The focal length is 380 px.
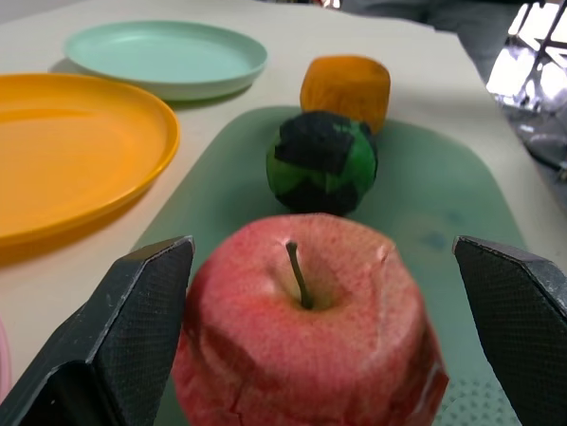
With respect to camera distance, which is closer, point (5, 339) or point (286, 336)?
point (286, 336)

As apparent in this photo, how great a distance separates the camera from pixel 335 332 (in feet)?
0.27

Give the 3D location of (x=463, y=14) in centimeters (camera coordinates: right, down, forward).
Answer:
(41.4, -45.8, 84.6)

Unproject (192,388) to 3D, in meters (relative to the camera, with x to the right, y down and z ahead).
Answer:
(-0.022, 0.043, 0.090)

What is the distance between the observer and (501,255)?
0.258 ft

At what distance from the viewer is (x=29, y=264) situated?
182 mm

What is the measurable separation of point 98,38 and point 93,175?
0.835 ft

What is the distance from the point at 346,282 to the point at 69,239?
6.43 inches

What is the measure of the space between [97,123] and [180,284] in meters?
0.24

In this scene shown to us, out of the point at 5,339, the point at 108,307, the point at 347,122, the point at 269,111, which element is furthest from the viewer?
the point at 269,111

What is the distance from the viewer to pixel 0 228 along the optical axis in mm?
196

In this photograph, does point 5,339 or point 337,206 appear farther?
point 337,206

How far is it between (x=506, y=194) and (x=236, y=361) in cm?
25.9

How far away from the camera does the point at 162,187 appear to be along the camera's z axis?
0.24 meters

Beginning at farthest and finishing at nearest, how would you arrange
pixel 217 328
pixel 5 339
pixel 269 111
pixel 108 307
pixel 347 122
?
pixel 269 111 → pixel 347 122 → pixel 5 339 → pixel 217 328 → pixel 108 307

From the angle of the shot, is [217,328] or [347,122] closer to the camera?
[217,328]

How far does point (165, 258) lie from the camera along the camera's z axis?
0.277ft

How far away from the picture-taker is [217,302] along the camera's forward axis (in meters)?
0.09

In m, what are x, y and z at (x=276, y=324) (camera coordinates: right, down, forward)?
(-0.002, 0.025, 0.083)

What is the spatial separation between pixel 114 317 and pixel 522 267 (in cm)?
7.6

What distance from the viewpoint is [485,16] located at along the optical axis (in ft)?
2.76

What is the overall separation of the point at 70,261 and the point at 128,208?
4.6 cm

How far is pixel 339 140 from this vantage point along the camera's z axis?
0.19 meters
